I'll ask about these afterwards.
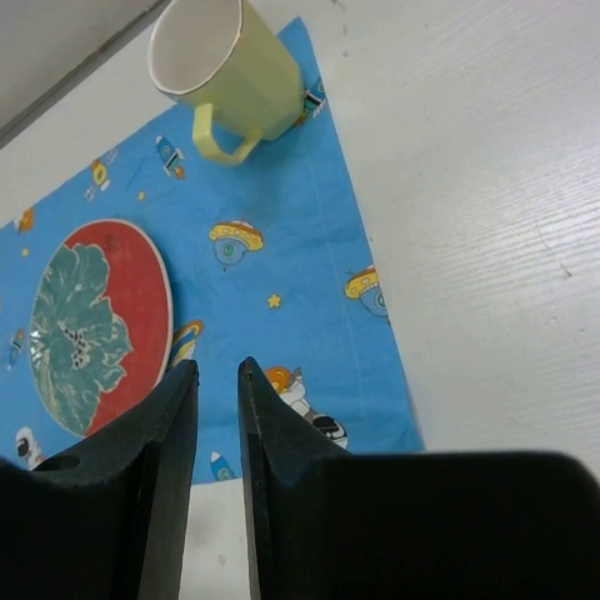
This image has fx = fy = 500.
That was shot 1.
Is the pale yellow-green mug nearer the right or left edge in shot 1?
left

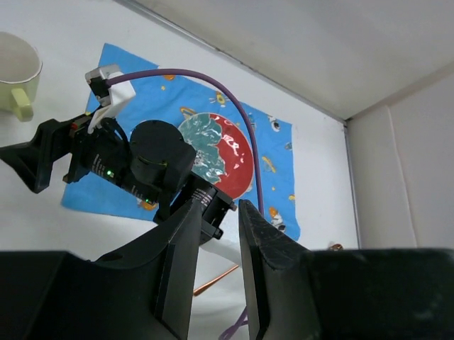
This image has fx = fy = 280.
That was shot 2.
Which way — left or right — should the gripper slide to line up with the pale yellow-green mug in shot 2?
left

